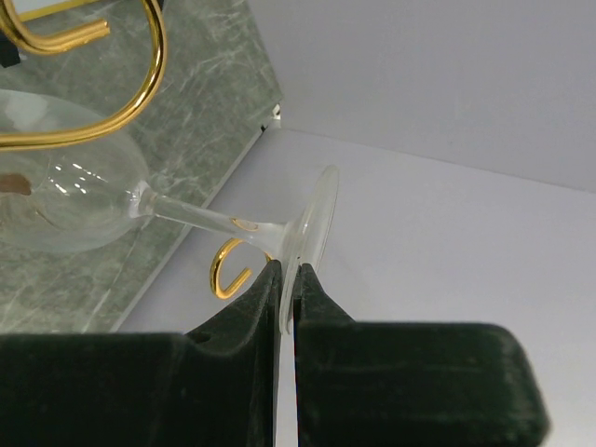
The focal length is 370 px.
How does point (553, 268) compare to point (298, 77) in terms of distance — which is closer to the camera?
point (553, 268)

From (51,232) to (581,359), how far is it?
0.443 meters

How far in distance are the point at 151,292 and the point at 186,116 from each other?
24.9 cm

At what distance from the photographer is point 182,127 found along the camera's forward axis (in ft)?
1.497

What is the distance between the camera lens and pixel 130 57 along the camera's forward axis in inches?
14.74

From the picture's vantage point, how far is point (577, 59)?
33.8 centimetres

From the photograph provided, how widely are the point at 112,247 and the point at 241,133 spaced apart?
0.803 feet

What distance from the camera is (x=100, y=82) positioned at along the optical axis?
35.5 cm

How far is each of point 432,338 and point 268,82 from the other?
0.584m

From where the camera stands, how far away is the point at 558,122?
0.395 metres

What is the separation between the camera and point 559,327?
1.218 ft

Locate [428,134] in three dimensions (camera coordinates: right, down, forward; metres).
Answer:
(0.169, -0.118, 0.498)

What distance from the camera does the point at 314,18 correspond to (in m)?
0.452

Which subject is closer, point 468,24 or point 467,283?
point 468,24

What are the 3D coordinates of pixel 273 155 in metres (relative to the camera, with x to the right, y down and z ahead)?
(-0.053, -0.108, 0.610)

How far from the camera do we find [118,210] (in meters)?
0.155

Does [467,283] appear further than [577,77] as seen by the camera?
Yes
